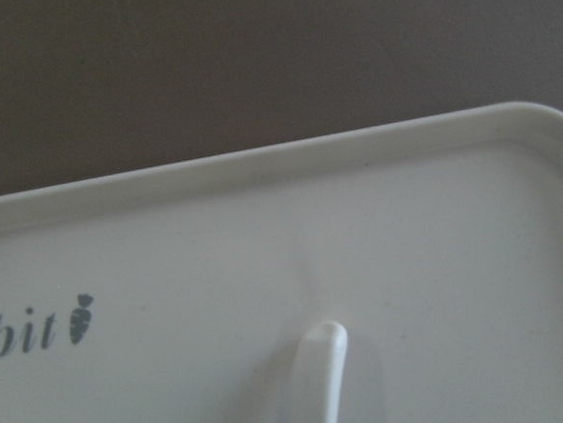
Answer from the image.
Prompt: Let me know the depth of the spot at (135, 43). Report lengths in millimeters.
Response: Its depth is about 178 mm.

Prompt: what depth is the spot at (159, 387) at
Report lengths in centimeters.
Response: It's about 15.4 cm away.

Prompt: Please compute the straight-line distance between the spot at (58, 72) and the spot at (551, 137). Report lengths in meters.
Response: Roughly 0.187 m in a straight line.

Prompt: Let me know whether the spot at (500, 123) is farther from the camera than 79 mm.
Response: Yes

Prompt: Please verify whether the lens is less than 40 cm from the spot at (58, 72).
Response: Yes

